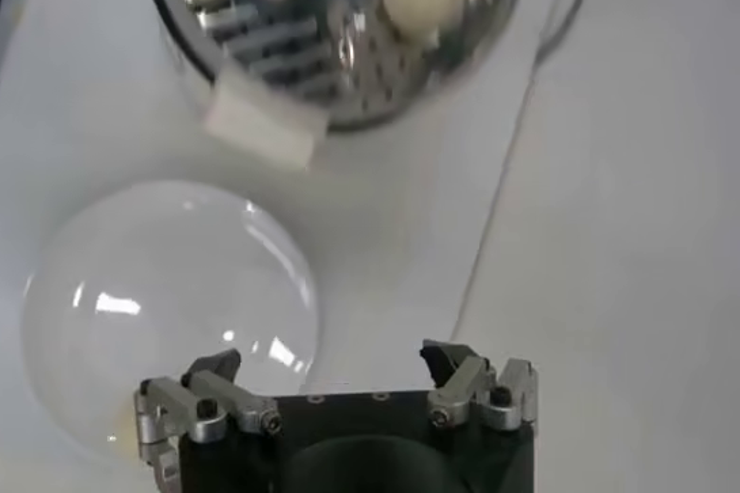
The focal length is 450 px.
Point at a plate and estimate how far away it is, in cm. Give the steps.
Pixel: (170, 319)
Opposite edges: (28, 357), (303, 256)
Size in pixels = √((303 - 28)² + (357 - 256)²) = 293 px
Physical size ≈ 31.2 cm
Depth = focal length × physical size / size in pixels = 450 × 31.2 / 293 = 47.9 cm
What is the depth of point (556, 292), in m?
0.650
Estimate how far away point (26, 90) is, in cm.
45.4
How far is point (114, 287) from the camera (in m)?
0.481
